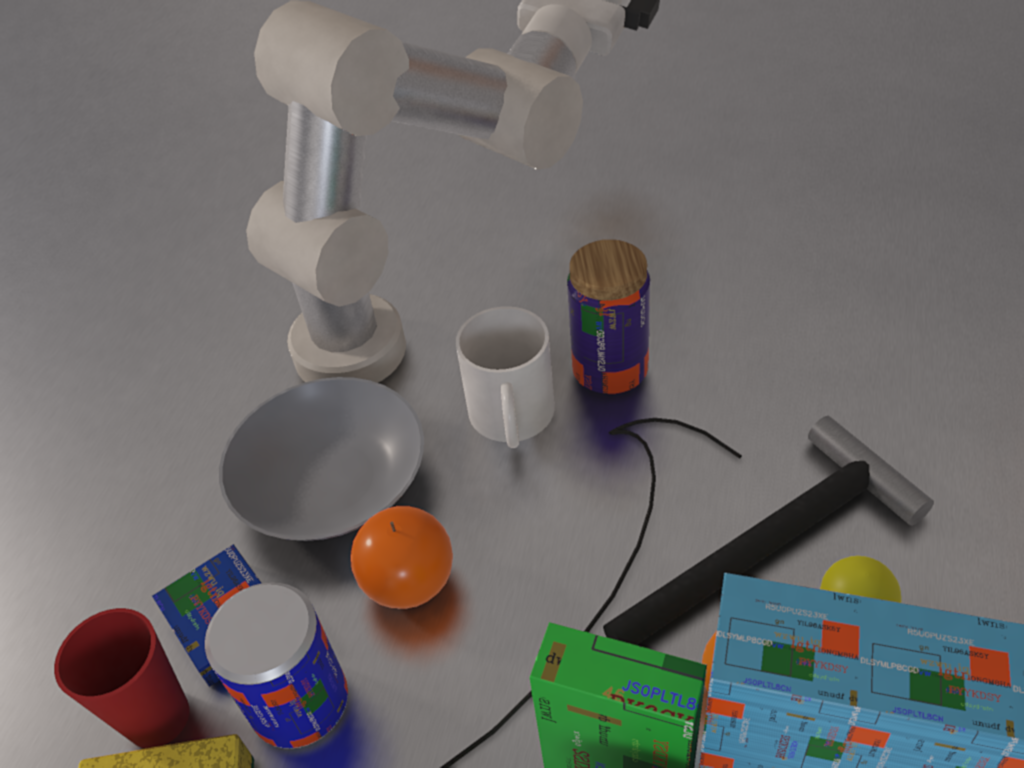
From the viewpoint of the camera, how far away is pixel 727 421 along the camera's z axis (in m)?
0.88

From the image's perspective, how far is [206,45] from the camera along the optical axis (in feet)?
4.71

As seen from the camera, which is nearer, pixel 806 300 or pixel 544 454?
pixel 544 454

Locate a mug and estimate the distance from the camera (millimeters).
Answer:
(507, 388), 818 millimeters

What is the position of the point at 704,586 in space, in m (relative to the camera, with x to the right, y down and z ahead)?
(0.145, 0.152, 0.744)

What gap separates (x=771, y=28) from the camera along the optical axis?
133.0cm

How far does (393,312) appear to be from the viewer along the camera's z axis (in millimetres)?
961

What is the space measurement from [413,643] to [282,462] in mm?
222

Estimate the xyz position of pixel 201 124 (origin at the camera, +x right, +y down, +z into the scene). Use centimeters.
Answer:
(-40.5, -33.9, 129.1)

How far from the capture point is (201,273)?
1083mm

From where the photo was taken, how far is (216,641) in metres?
0.65

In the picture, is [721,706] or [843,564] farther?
[843,564]

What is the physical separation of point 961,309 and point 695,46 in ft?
1.84

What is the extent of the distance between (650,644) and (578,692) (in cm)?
19.3

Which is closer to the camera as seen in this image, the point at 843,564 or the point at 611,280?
the point at 843,564

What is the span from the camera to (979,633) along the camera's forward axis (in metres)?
0.49

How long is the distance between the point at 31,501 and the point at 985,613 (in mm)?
798

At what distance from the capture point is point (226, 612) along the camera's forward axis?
66.3 centimetres
